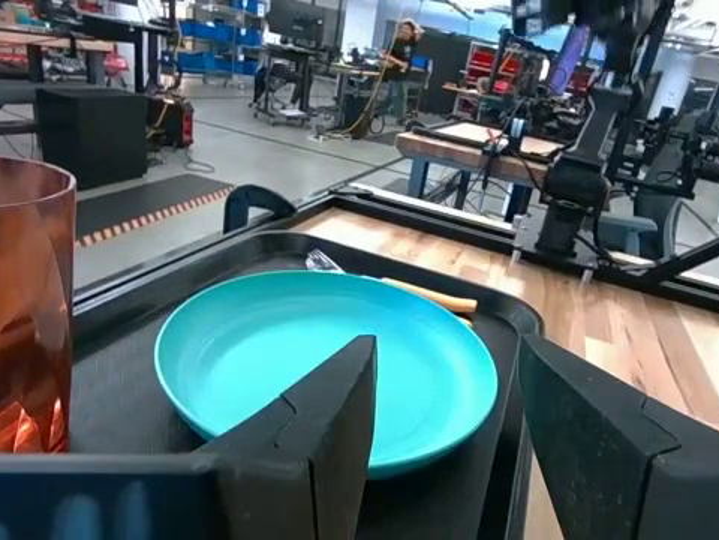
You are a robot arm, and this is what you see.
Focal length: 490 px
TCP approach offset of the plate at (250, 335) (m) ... 0.256
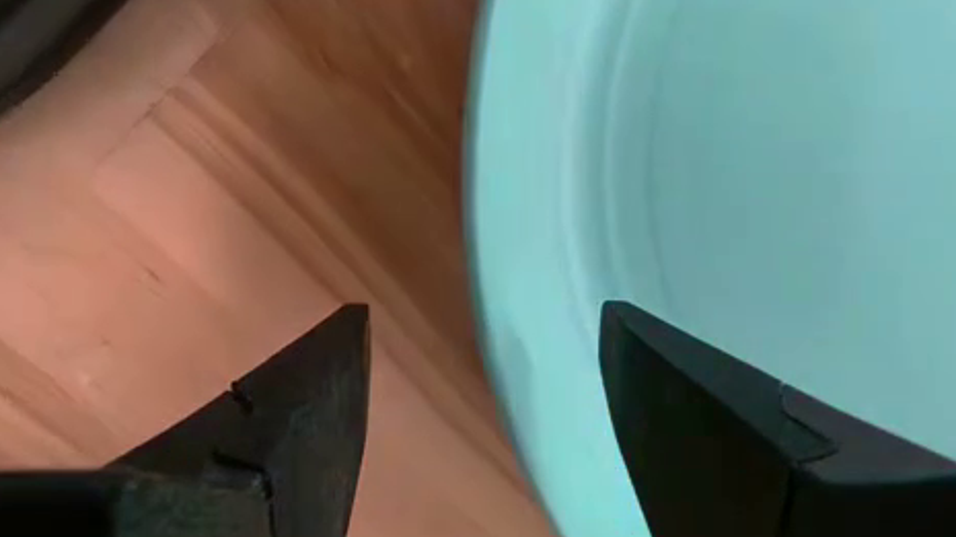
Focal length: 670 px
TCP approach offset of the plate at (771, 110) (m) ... 0.041
